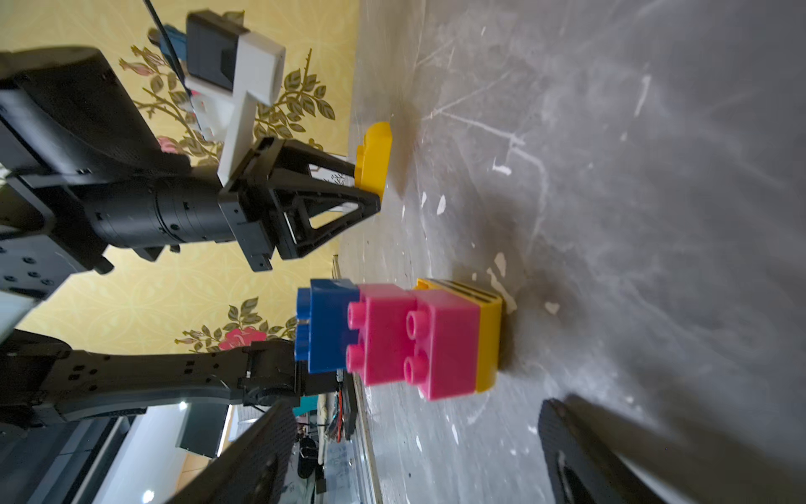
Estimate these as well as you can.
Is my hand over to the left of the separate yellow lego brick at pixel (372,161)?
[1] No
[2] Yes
1

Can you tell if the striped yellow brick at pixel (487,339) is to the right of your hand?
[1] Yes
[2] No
1

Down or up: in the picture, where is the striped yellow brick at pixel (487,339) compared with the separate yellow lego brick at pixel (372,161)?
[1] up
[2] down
2

